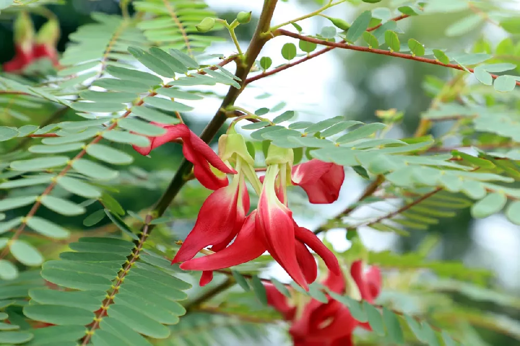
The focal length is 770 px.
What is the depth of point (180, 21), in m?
0.438
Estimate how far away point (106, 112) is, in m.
0.299
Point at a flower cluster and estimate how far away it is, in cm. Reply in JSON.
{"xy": [237, 207], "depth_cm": 32.5}
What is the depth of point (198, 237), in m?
0.315
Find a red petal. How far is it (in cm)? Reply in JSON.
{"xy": [280, 236], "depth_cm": 30.4}
